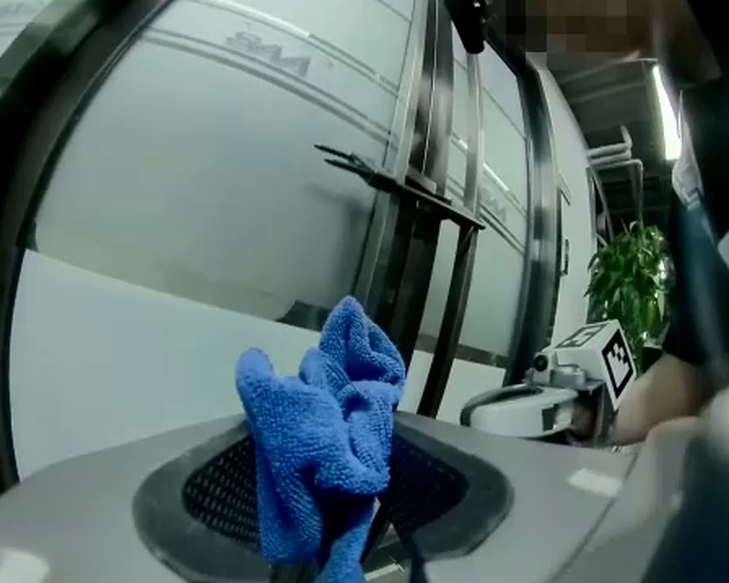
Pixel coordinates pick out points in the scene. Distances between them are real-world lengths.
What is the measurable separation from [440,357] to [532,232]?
825 millimetres

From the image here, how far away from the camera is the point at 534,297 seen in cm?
96.5

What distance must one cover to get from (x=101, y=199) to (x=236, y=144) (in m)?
0.254

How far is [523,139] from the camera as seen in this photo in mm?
1018

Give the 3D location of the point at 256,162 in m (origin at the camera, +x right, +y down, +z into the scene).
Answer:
(-0.190, -0.240, 0.390)

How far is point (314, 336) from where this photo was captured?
45.9cm

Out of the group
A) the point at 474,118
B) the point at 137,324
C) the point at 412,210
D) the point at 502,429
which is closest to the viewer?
the point at 502,429

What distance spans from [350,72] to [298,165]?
321 mm

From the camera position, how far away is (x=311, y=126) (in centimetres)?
44.7

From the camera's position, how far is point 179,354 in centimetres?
32.3

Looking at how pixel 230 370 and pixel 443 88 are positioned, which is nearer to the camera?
pixel 230 370

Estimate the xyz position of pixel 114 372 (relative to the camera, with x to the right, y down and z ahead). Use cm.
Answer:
(-39.3, 13.2, 25.9)

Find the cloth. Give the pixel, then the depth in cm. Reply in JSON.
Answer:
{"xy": [331, 451], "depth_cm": 7.7}

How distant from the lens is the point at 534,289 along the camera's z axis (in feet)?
3.186

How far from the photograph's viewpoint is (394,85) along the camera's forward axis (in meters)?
0.569

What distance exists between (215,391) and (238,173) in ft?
1.282

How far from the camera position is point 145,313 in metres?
0.293

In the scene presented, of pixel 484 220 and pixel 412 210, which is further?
pixel 484 220
